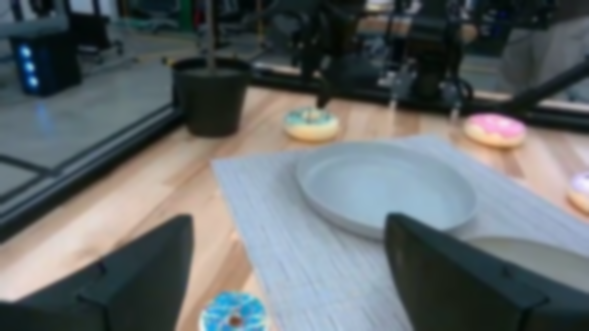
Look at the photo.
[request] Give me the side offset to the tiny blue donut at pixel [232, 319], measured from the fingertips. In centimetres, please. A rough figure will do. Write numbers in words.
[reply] Three centimetres to the left
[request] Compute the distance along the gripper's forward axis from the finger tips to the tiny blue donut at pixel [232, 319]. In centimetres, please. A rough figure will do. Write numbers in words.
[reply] Eleven centimetres
